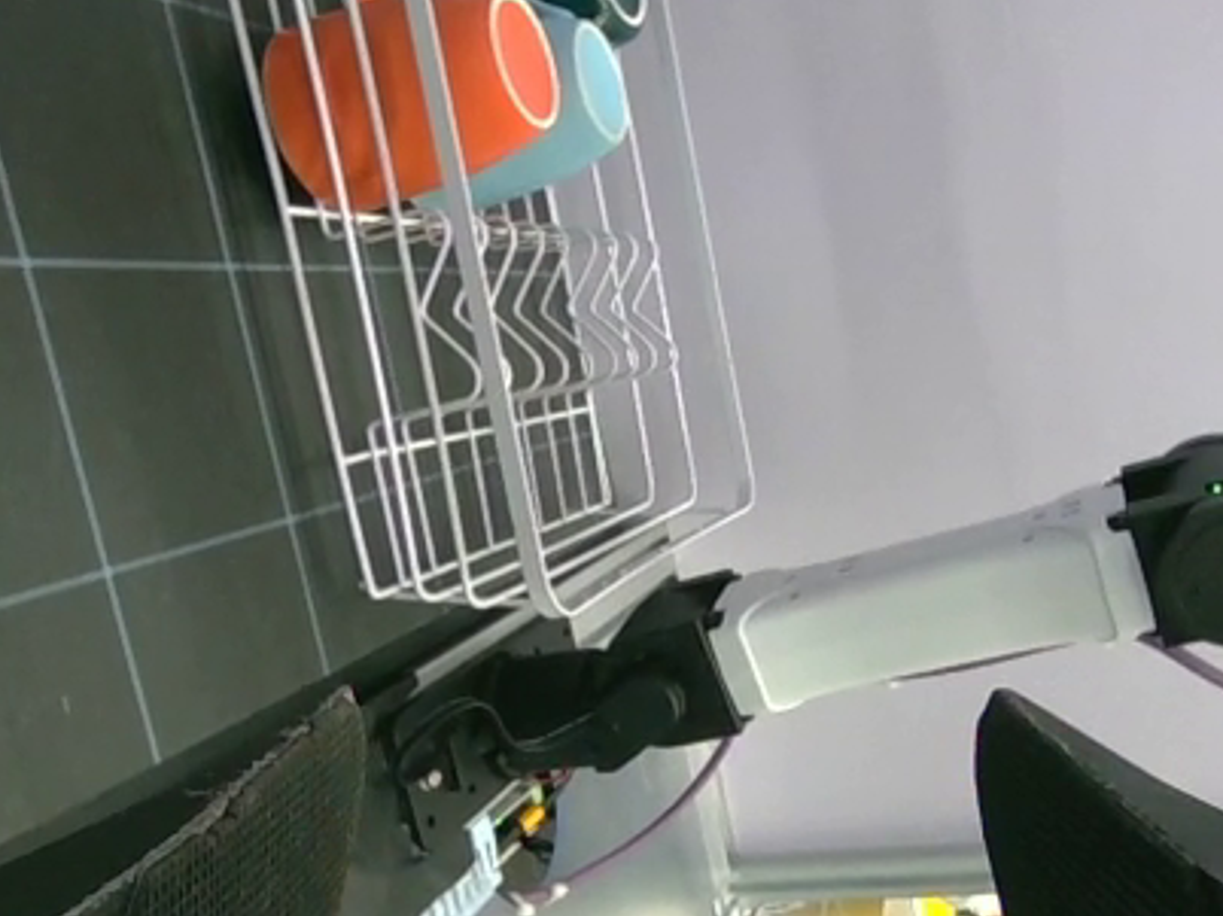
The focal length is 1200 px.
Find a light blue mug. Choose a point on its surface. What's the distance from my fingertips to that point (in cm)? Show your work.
Where the fingertips would meet: pixel (666, 716), depth ≈ 14.9 cm
Light blue mug: pixel (591, 123), depth ≈ 55.6 cm
Ahead = object depth - fingertip depth = 55.6 - 14.9 = 40.7 cm
Right of the fingertips ≈ -4.4 cm
Down from the fingertips ≈ -22.6 cm
Distance = sqrt(ahead^2 + right^2 + down^2) = sqrt(40.7^2 + (-4.4)^2 + (-22.6)^2) = 46.8 cm
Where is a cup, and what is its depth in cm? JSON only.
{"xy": [497, 53], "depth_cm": 47.1}
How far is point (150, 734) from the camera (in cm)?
42.9
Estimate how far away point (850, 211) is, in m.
0.810
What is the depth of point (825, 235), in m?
0.819
